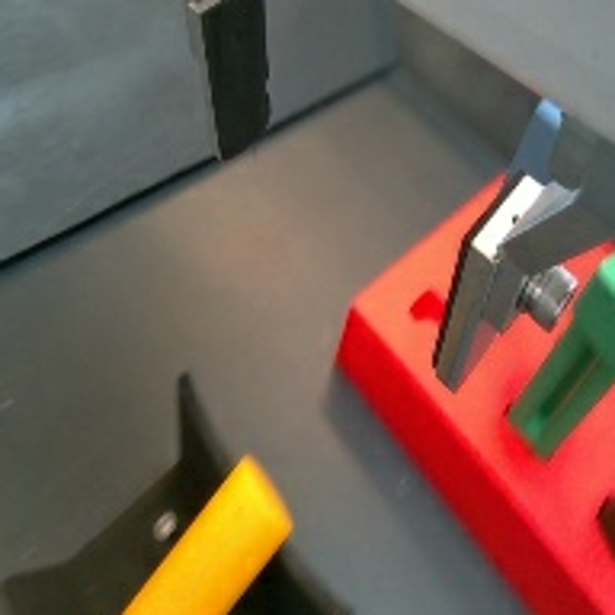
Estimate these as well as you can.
From this vantage point, how far off is the spot at pixel x=610, y=405, in cm? A rough figure will do. Tell me briefly.
Close to 33 cm.
For the log: distance between the spot at pixel x=213, y=590 and the spot at pixel x=293, y=238, in cm? A rough figure will do. Tell me briefly.
Somewhere around 25 cm.
Distance between the spot at pixel x=584, y=536 and the spot at pixel x=325, y=302 please
In cm, please. A rough figure will do. Tell me briefly.
Around 21 cm.
